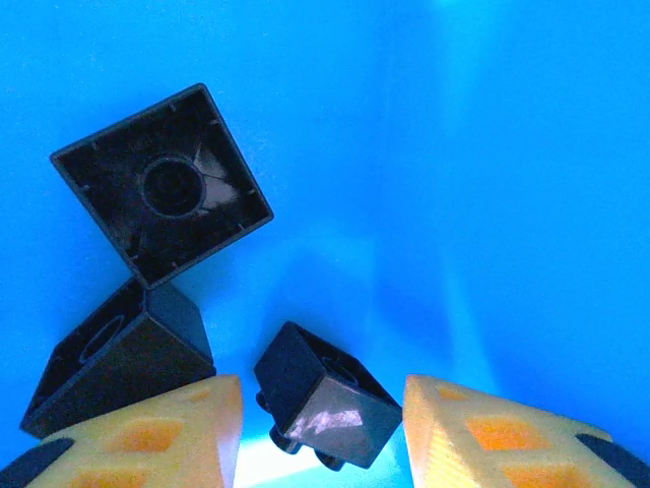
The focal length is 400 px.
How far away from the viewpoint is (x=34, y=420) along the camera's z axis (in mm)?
74

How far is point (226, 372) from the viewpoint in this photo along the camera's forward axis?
11.9 cm

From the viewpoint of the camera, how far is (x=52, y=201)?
0.304 feet

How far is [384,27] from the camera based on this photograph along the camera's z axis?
113 mm

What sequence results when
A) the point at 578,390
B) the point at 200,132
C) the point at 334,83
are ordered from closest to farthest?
the point at 578,390 < the point at 200,132 < the point at 334,83

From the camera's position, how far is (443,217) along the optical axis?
3.94 inches

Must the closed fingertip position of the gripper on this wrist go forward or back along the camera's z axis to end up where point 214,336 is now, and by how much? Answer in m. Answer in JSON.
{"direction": "forward", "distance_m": 0.023}

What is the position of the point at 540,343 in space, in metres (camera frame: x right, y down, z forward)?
(0.042, 0.019, 0.076)

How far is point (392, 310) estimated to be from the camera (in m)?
0.123

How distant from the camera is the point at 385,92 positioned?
118 millimetres

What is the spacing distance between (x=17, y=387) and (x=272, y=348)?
0.065m

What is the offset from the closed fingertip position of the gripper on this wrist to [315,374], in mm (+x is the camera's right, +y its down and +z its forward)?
(-2, -3, 7)

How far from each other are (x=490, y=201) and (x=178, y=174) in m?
0.069

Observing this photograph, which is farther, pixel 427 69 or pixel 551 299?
pixel 427 69

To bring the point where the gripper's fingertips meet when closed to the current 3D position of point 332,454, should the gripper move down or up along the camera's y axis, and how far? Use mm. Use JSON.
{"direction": "down", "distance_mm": 20}

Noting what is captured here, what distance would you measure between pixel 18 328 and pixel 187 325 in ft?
0.142

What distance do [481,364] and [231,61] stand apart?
95 millimetres

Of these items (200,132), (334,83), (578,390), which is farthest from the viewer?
(334,83)

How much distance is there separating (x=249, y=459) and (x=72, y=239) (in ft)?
0.294

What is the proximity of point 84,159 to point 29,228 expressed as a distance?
2.8 centimetres

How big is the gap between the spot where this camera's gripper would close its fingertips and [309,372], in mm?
10

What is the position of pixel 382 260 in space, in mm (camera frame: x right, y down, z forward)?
(20, 5, 127)

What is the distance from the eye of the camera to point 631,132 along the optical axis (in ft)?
0.198

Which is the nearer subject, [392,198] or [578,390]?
[578,390]

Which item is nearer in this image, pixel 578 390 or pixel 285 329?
pixel 578 390

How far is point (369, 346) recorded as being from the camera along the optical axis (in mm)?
135

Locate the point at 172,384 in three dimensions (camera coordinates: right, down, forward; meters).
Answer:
(-0.031, 0.029, 0.083)
